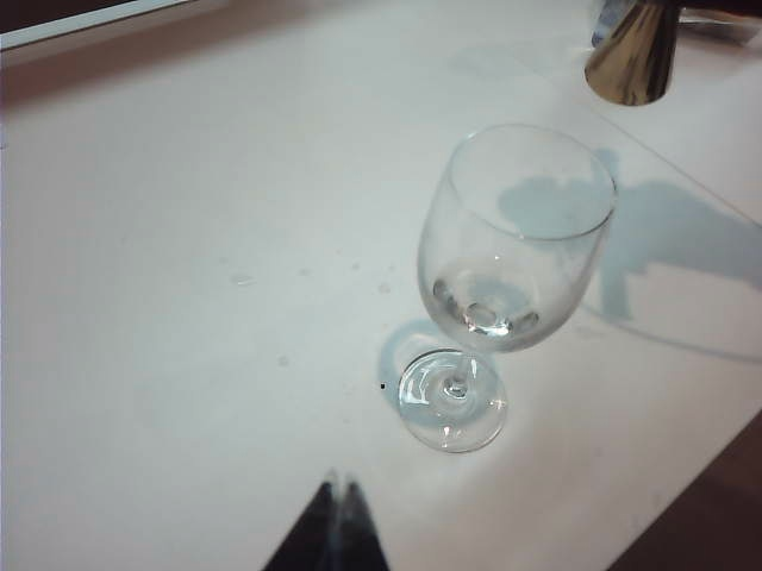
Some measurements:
To land the fingertips on the jigger @ column 632, row 54, translate the gripper 147 mm to the right, 45 mm up and 279 mm forward.
